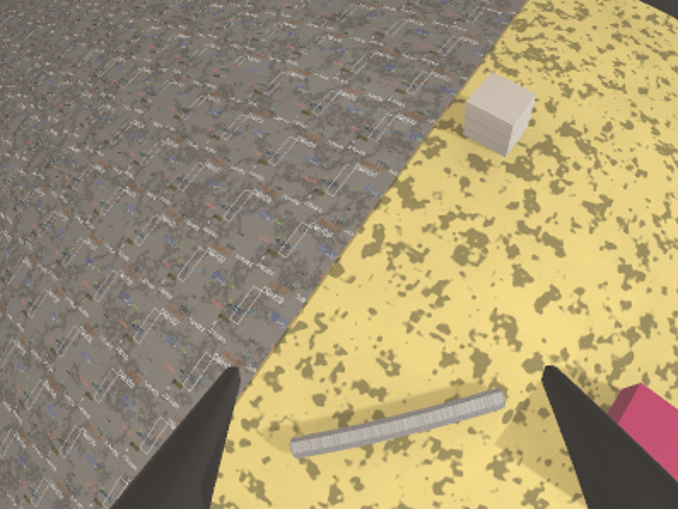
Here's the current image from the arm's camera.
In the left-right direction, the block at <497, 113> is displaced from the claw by 2.0 in right.
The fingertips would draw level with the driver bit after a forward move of 0.9 in.
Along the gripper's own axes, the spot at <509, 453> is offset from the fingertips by 1.8 in right, 2.1 in down and 0.6 in forward.
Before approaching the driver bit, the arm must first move 0.2 in right and 1.6 in down.
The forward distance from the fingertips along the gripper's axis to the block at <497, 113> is 3.9 in.
